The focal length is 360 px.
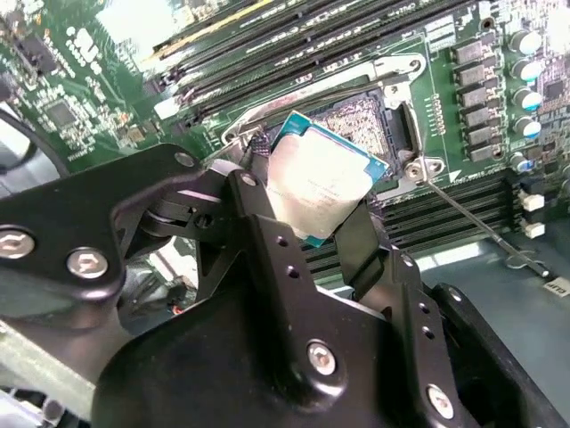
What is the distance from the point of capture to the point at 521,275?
195 mm

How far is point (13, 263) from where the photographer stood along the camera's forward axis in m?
0.054

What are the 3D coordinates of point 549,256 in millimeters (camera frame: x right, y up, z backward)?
(148, -25, -194)

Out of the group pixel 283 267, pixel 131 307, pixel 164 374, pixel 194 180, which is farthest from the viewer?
pixel 131 307

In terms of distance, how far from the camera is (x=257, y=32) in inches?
5.94

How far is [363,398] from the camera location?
0.218 ft

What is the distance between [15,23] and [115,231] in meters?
0.148

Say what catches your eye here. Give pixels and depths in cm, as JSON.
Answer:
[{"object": "cpu", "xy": [322, 178], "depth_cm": 14.2}, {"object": "thin locking lever", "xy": [478, 222], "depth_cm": 19.9}]

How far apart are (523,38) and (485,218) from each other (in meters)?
0.097

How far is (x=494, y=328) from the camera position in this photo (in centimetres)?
17.8

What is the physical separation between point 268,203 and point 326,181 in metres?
0.044

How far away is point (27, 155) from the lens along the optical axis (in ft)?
0.655

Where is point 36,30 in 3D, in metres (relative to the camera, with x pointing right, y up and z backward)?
(-0.110, 0.081, -0.156)

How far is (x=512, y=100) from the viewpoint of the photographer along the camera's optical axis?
167 millimetres

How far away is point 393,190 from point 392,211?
0.045 feet

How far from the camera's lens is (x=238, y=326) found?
0.068m

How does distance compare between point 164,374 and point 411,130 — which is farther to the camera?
point 411,130

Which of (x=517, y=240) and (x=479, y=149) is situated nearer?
(x=479, y=149)
